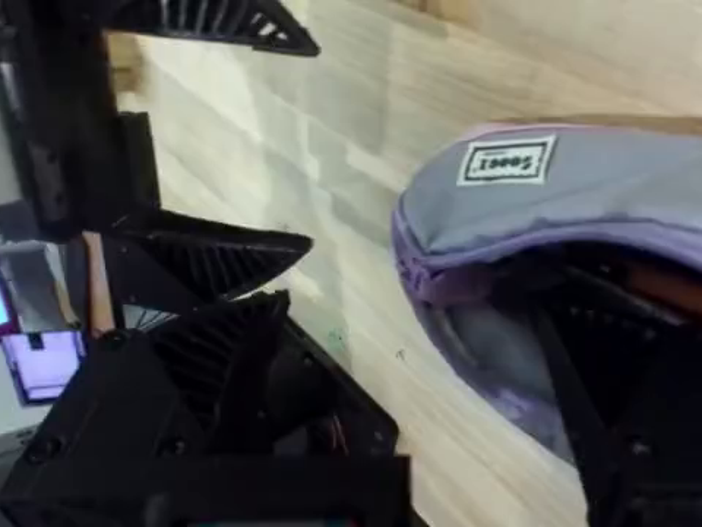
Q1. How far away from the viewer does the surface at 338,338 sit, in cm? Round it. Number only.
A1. 45

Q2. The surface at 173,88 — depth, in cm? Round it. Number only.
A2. 55

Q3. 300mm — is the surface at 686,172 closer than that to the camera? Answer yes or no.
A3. Yes

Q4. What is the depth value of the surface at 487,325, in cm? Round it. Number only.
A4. 20

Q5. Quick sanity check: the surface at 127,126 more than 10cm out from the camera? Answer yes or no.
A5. Yes

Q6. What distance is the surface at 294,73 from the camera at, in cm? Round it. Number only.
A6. 38

